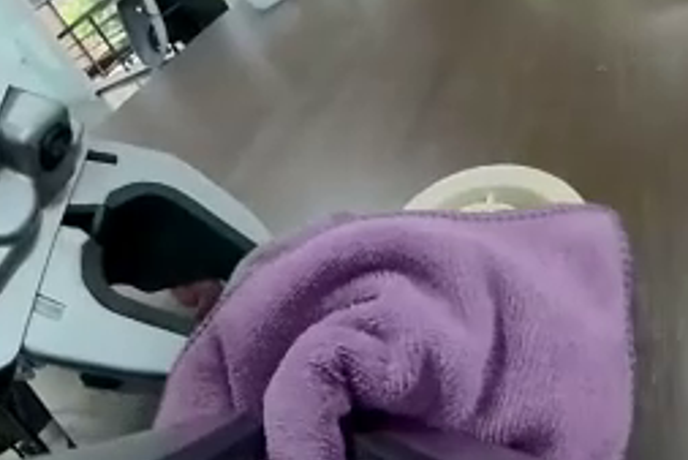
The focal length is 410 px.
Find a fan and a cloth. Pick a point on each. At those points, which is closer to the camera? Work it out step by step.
Fan: pixel (501, 189), depth ≈ 13.6 cm
Cloth: pixel (444, 327), depth ≈ 9.9 cm
Compare the depths: 9.9 < 13.6
Closer to the camera: cloth
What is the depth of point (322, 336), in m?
0.099
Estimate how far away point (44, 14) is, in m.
4.349
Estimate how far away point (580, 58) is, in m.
0.226
